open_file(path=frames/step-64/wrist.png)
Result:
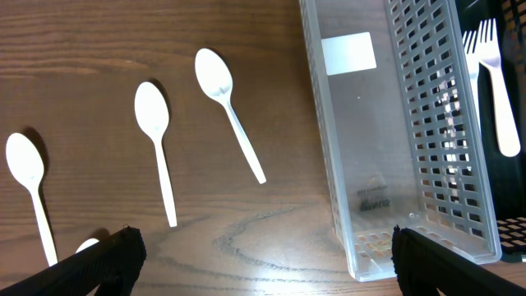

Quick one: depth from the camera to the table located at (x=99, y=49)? 0.322 m
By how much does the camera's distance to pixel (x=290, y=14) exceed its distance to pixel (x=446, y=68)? 0.079 m
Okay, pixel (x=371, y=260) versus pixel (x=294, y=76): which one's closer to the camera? pixel (x=371, y=260)
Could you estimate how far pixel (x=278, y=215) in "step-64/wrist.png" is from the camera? 0.312 m
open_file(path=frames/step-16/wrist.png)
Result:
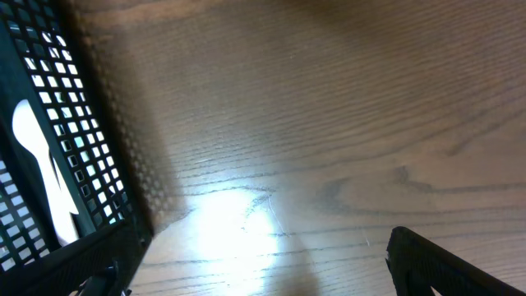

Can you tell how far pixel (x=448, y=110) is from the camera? 0.247 m
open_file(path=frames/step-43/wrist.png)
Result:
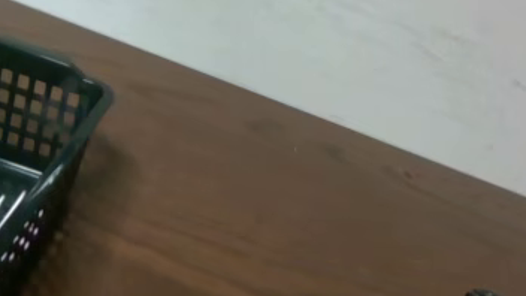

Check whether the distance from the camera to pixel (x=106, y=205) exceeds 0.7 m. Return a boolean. false
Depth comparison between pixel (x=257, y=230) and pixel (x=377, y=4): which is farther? pixel (x=377, y=4)
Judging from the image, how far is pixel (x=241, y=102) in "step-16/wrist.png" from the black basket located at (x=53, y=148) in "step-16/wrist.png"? 0.149 m
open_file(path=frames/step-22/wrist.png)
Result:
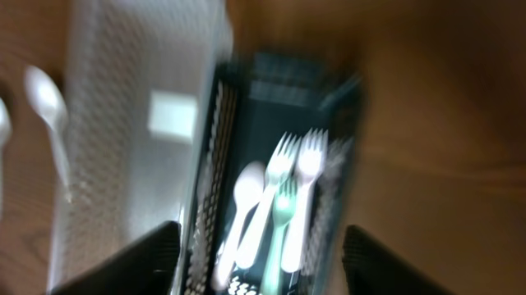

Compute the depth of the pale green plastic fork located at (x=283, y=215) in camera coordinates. 0.293 m
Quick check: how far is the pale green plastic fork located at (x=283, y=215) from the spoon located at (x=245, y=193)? 0.048 m
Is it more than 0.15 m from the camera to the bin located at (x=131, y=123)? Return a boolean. true
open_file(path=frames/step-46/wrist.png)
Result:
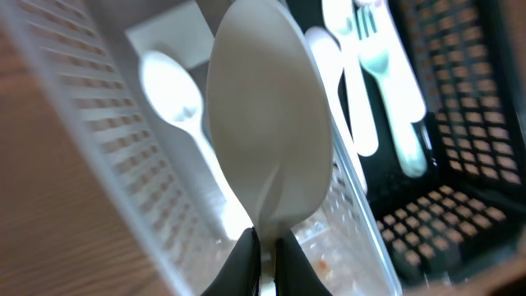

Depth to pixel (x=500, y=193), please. 0.203 m
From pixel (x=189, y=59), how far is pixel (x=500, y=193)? 0.266 m
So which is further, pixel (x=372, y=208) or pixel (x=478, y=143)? pixel (x=372, y=208)
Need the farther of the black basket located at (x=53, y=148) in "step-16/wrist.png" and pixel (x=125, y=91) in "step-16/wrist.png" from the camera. pixel (x=125, y=91) in "step-16/wrist.png"
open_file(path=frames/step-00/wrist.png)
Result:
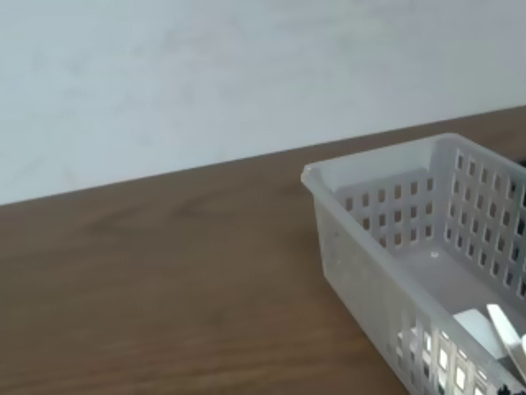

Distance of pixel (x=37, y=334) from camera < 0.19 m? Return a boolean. false
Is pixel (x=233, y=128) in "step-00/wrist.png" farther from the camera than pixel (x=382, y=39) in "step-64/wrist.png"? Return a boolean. true
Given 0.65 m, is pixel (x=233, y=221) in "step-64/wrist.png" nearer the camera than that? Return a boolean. true
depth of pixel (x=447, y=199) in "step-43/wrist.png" 0.573 m
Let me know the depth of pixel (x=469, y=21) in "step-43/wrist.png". 0.551 m
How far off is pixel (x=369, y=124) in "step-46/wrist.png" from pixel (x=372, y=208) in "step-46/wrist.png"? 0.080 m
